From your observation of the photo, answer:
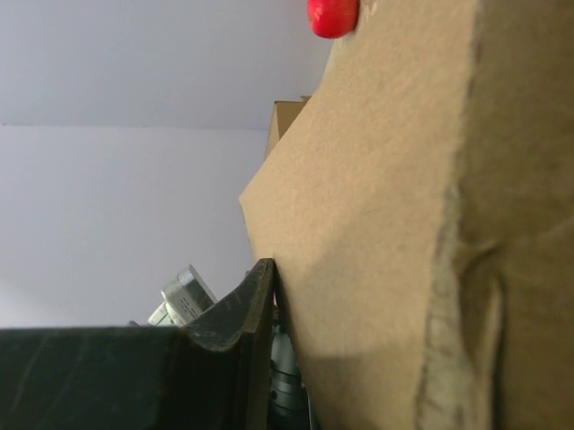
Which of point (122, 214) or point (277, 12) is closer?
point (277, 12)

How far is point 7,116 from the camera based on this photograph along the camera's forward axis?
78.2 cm

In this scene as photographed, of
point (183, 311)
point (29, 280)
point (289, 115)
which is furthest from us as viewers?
point (29, 280)

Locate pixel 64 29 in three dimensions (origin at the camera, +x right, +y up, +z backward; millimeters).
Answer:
(-363, 303, -605)

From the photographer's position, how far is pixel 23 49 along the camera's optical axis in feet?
2.074

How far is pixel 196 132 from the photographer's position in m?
0.890

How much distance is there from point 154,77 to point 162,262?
36.9 centimetres

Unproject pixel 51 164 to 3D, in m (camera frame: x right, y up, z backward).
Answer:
(-0.510, 0.111, -0.800)

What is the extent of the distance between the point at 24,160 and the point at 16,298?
0.300 m

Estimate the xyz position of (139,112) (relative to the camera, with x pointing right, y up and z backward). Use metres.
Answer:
(-0.326, 0.226, -0.816)

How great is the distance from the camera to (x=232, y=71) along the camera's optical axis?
2.406 ft

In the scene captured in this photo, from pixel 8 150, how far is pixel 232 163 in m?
0.479

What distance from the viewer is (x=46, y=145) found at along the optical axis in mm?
814

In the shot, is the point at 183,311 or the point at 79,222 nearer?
the point at 183,311

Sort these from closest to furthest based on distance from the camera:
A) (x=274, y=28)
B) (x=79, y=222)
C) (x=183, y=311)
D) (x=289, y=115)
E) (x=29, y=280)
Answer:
1. (x=183, y=311)
2. (x=289, y=115)
3. (x=274, y=28)
4. (x=29, y=280)
5. (x=79, y=222)

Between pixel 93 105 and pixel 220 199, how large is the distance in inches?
12.98

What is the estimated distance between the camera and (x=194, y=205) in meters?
0.819

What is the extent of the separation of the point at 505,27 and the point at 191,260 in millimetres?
766

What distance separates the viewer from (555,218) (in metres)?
0.047

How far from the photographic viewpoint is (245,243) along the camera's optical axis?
80.5cm

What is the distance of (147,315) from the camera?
716 millimetres

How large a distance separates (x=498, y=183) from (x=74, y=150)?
93.0 cm
